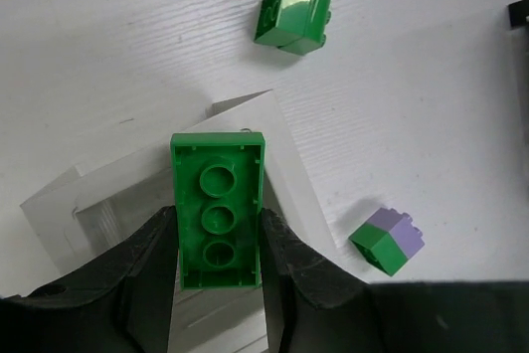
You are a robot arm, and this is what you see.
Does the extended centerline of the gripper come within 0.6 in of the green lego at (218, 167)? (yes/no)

no

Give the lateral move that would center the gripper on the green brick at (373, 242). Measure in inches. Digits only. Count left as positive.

-4.4

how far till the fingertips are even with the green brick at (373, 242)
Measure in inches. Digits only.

2.5

